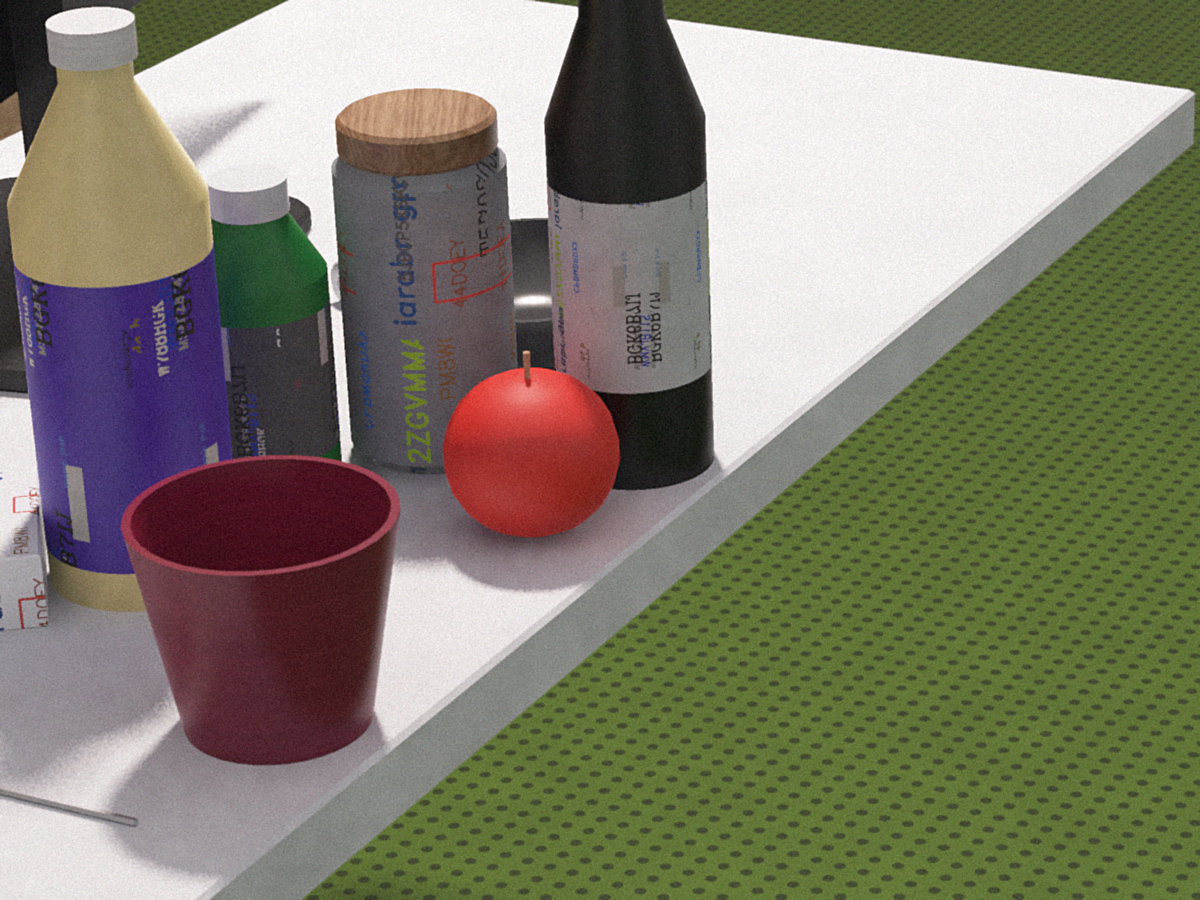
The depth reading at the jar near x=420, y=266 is 1.30 m.
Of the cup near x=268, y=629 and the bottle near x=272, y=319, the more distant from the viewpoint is the bottle.
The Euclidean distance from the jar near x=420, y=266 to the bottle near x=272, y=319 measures 0.06 m.
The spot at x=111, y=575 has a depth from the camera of 1.24 m.
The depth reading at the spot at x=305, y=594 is 1.10 m.
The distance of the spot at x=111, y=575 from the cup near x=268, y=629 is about 0.15 m.
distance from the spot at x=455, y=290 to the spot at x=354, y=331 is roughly 0.05 m
